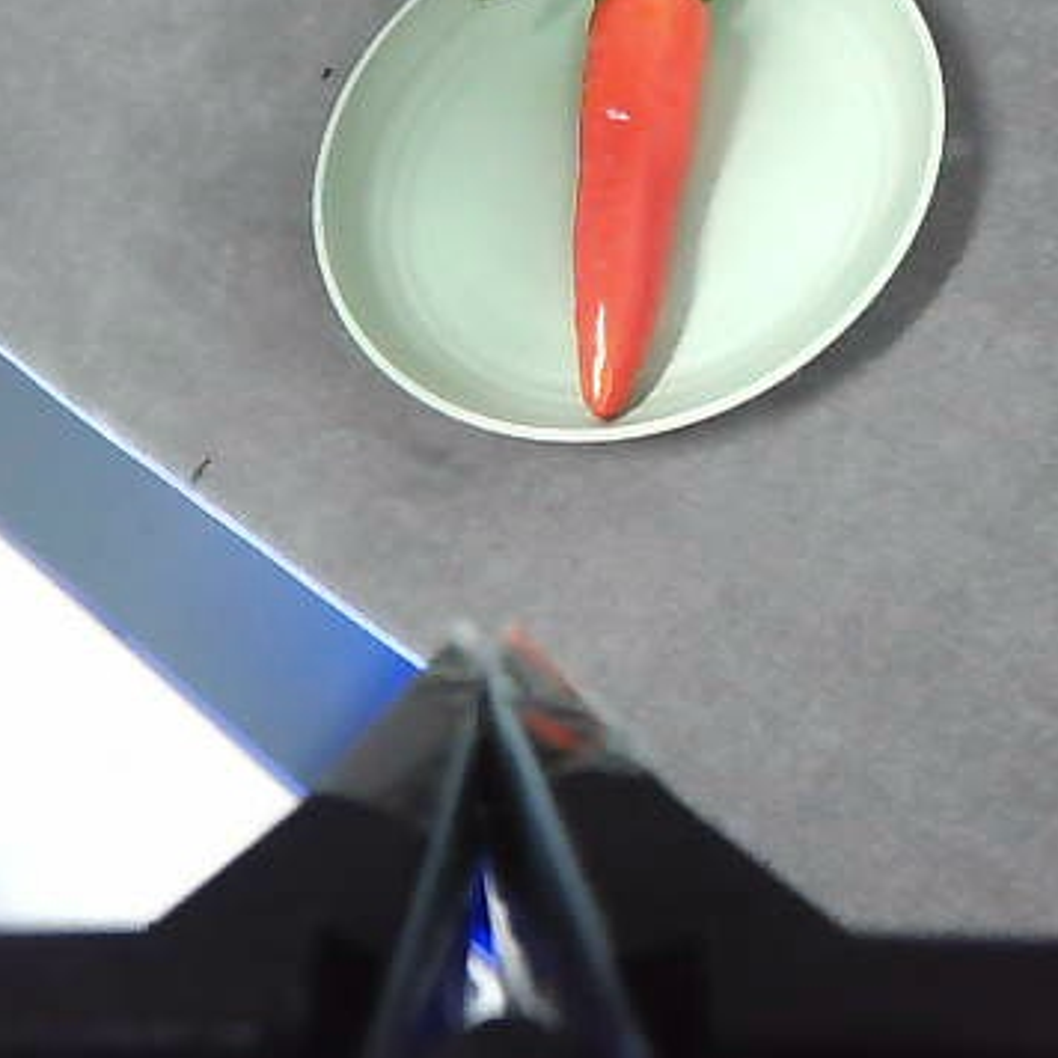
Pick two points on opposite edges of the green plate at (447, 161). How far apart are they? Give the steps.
Physical span ~ 19.9 cm
Edges: (315, 190), (941, 146)
Span in the image = sqrt((941 - 315)**2 + (190 - 146)**2) = 628 px
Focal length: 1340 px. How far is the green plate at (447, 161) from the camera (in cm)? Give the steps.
Distance = focal length * physical span / span in the image = 1340 * 19.9 / 628 = 42.5 cm
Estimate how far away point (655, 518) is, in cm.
39.3
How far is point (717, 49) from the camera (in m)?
0.448
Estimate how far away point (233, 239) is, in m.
0.480
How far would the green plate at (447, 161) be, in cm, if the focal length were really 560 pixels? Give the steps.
Distance = focal length * physical span / span in the image = 560 * 19.9 / 628 = 17.7 cm
